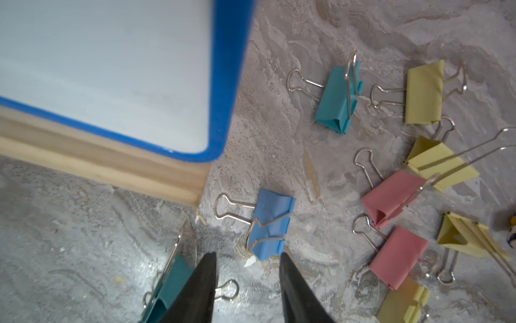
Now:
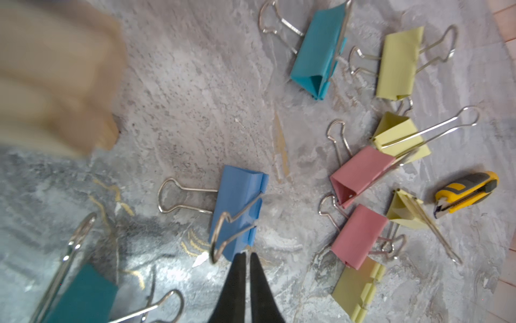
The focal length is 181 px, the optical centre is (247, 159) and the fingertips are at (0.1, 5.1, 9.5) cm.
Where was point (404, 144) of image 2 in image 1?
[445, 166]
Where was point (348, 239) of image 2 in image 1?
[387, 259]
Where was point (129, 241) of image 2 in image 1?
[202, 242]
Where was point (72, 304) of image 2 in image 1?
[172, 281]
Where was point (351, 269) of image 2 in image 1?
[393, 291]
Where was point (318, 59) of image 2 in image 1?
[335, 106]
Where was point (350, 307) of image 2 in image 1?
out of view
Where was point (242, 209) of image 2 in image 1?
[271, 221]
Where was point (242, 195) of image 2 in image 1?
[273, 211]
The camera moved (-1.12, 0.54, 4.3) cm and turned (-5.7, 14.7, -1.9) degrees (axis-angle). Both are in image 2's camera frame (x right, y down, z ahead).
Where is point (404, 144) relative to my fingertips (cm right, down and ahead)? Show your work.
In image 1: (445, 166)
Lens distortion: small
Without the rotation = (445, 166) rotated by (5.7, -14.7, 1.9) degrees = (364, 153)
Shift in x = 364 − 404 = -40 px
Pixels from centre = 364 − 247 = 117 px
Depth = (focal length × move right − pixels from centre × move ahead) ÷ shift = (181 × (-1.12) − 117 × 4.3) ÷ (-40) = (-202.72 − 503.1) ÷ (-40) = -705.82 ÷ (-40) = 17.6 cm
Right of the camera ≈ 15.4 cm
Down from the camera ≈ -1.3 cm
Offset = (right, down, depth) − fingertips = (15.4, -1.3, 17.6) − (0.1, 5.1, 9.5) = (15.3, -6.4, 8.1) cm
Between the fingers? no
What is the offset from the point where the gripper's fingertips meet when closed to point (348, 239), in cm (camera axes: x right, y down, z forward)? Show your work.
In image 1: (387, 259)
Lens distortion: small
Without the rotation = (387, 259) rotated by (5.7, -14.7, 1.9) degrees = (317, 228)
Shift in x = 317 − 348 = -31 px
Pixels from centre = 317 − 247 = 70 px
Depth = (focal length × move right − pixels from centre × move ahead) ÷ shift = (181 × (-1.12) − 70 × 4.3) ÷ (-31) = (-202.72 − 301) ÷ (-31) = -503.72 ÷ (-31) = 16.2 cm
Right of the camera ≈ 9.1 cm
Down from the camera ≈ 6.7 cm
Offset = (right, down, depth) − fingertips = (9.1, 6.7, 16.2) − (0.1, 5.1, 9.5) = (9.0, 1.6, 6.7) cm
Between the fingers? no
